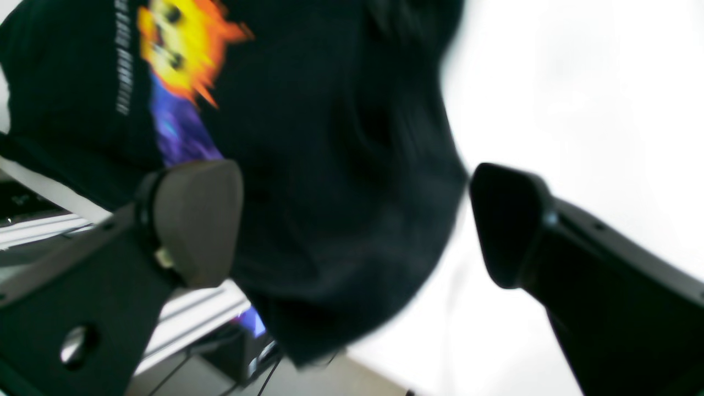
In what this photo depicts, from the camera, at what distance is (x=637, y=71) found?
0.569 feet

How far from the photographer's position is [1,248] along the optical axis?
2.566 feet

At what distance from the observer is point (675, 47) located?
16.7 centimetres

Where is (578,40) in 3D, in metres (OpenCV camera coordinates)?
(0.137, -0.095, 0.180)

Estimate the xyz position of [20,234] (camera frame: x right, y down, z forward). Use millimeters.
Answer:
(-896, 96, 798)

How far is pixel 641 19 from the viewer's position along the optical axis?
16.9cm

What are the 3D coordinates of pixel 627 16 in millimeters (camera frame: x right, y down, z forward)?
(157, -104, 169)

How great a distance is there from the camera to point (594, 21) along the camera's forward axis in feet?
0.57

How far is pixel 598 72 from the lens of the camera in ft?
0.59

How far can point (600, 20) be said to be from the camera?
0.17 metres

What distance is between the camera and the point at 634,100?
0.18m

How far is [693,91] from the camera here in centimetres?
16.7
